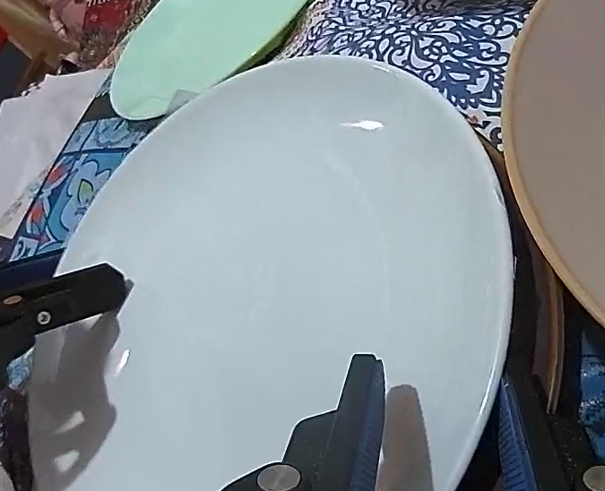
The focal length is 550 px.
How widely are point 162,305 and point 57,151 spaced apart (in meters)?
0.654

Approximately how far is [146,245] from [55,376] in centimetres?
6.7

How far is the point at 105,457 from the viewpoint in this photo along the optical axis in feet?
0.596

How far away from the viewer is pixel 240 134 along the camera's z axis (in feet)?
0.689

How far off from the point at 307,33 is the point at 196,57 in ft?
0.360

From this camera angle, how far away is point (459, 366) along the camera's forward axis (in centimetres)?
11.8

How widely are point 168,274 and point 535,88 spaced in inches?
5.90

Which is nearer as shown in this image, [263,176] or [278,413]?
[278,413]

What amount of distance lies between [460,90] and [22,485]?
0.286 meters

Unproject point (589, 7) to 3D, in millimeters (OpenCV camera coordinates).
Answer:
(77, -68, 129)

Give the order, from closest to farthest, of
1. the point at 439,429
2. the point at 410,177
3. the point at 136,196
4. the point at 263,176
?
1. the point at 439,429
2. the point at 410,177
3. the point at 263,176
4. the point at 136,196

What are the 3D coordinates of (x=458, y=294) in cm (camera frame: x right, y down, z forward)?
(3.7, 1.2, 12.8)

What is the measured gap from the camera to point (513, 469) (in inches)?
3.34

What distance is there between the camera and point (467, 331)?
4.74 inches

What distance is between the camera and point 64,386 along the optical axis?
0.205 meters

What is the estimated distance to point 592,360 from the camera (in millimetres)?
126

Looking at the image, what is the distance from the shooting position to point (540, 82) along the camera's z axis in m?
0.126

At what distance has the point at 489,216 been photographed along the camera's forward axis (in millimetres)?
123

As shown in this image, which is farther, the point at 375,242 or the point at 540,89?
the point at 375,242

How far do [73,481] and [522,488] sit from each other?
0.164 metres

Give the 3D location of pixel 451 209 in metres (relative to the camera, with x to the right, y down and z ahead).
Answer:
(0.038, -0.009, 0.138)

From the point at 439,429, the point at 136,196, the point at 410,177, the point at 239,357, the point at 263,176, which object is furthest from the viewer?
the point at 136,196

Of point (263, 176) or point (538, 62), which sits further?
point (263, 176)
